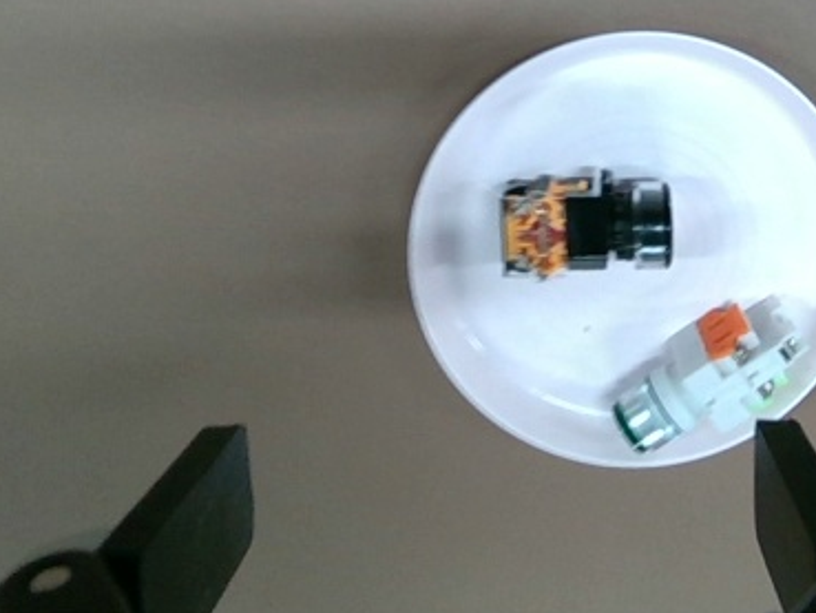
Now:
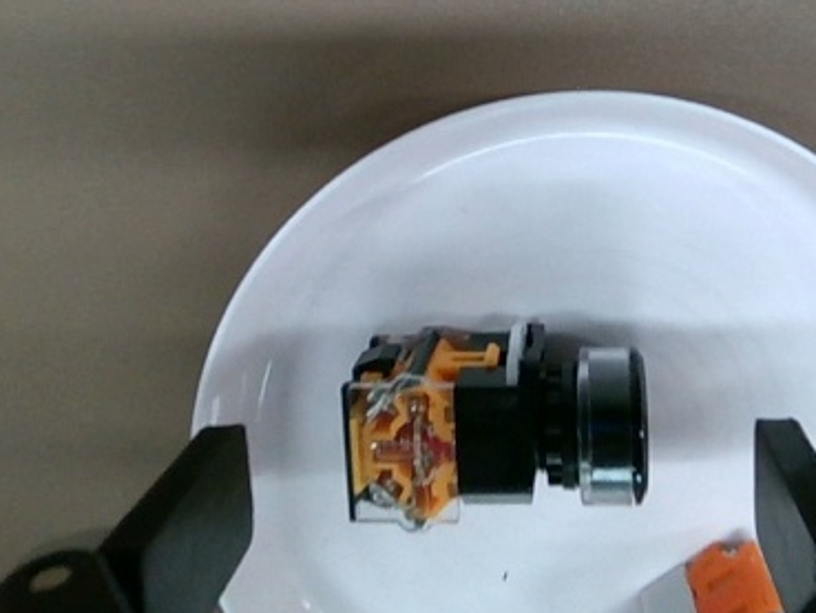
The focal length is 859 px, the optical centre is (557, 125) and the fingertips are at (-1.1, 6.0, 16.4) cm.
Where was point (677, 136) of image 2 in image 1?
[690, 58]
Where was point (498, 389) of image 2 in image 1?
[590, 198]
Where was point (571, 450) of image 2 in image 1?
[629, 238]
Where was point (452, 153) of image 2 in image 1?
[555, 70]
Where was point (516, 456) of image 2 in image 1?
[599, 241]
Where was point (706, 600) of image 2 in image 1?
[707, 334]
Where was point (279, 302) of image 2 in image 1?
[456, 161]
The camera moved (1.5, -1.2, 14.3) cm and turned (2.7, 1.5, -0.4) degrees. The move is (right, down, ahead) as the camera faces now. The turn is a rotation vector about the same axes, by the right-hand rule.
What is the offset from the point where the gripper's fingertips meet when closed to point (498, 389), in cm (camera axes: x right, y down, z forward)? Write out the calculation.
Same point in image 1: (590, 198)
Lens distortion: small
Without the rotation = (590, 198) rotated by (-2.7, -1.5, 0.4) degrees = (567, 239)
Parallax in y = 239 − 389 = -150 px
Pixels from centre = 239 − 125 = 114 px
Depth = (focal length × move down − pixels from centre × move ahead) / parallax = (859 × (-1.2) − 114 × 14.3) / (-150) = (-1030.8 − 1630.2) / (-150) = -2661 / (-150) = 17.7 cm
Right of the camera = (x − centre x) × depth / focal length = (498 − 557) × 17.7 / 859 = -1.2 cm
Down from the camera = (y − centre y) × depth / focal length = (389 − 125) × 17.7 / 859 = 5.4 cm
Offset = (right, down, depth) − fingertips = (-1.2, 5.4, 17.7) − (-1.1, 6.0, 16.4) = (-0.1, -0.6, 1.3) cm
If I closed now, would that point be between the fingertips? maybe
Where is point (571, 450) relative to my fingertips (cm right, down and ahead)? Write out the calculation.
Same point in image 1: (629, 238)
Lens distortion: small
Without the rotation = (629, 238) rotated by (-2.7, -1.5, 0.4) degrees = (606, 280)
Parallax in y = 280 − 450 = -170 px
Pixels from centre = 280 − 125 = 155 px
Depth = (focal length × move down − pixels from centre × move ahead) / parallax = (859 × (-1.2) − 155 × 14.3) / (-170) = (-1030.8 − 2216.5) / (-170) = -3247.3 / (-170) = 19.1 cm
Right of the camera = (x − centre x) × depth / focal length = (571 − 557) × 19.1 / 859 = 0.3 cm
Down from the camera = (y − centre y) × depth / focal length = (450 − 125) × 19.1 / 859 = 7.2 cm
Offset = (right, down, depth) − fingertips = (0.3, 7.2, 19.1) − (-1.1, 6.0, 16.4) = (1.4, 1.2, 2.7) cm
If I closed now, would that point be between the fingertips? no
